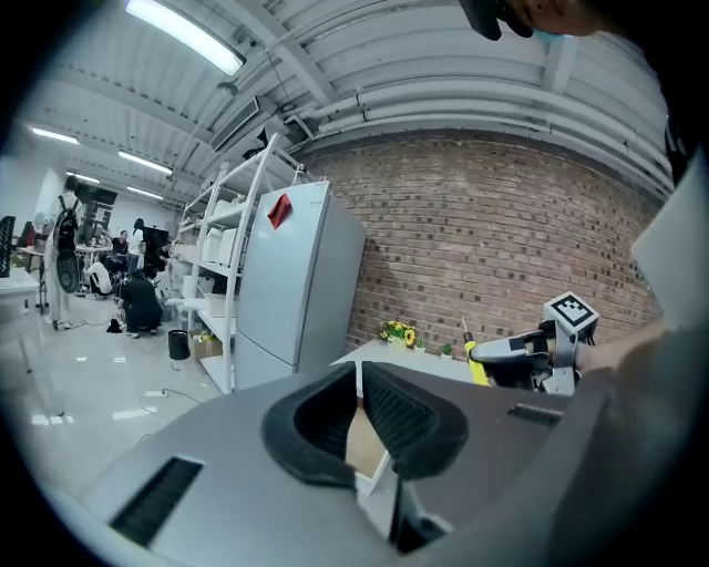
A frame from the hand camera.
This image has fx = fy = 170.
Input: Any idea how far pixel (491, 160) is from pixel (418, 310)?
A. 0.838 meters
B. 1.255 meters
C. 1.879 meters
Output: B. 1.255 meters
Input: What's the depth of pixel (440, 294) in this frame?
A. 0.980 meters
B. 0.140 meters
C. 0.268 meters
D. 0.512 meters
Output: A. 0.980 meters
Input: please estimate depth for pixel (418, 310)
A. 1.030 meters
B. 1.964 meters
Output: A. 1.030 meters
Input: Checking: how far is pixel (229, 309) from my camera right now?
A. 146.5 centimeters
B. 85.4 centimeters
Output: B. 85.4 centimeters
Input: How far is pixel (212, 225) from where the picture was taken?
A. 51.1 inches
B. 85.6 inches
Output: A. 51.1 inches
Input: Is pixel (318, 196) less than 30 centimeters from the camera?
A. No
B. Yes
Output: A. No
